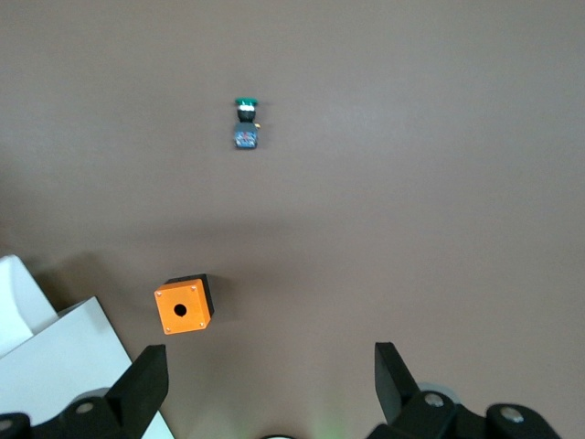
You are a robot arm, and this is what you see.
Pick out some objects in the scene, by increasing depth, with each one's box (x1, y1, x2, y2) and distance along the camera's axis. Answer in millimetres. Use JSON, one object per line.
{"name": "small toy figurine", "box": [234, 97, 260, 149], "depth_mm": 573}
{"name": "orange and black cube", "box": [154, 274, 214, 335], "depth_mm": 578}

